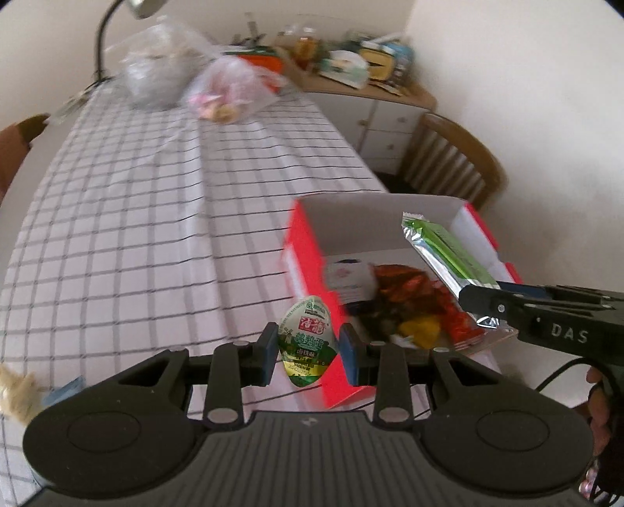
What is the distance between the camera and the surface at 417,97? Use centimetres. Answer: Maybe 101.0 centimetres.
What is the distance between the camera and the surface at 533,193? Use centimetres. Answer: Maybe 72.7 centimetres.
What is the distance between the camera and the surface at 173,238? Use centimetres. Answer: Maybe 36.6 centimetres.
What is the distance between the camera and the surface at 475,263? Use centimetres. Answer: Maybe 21.5 centimetres.
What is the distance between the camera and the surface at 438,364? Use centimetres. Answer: Maybe 8.1 centimetres.
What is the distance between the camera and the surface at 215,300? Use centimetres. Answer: Maybe 32.4 centimetres.
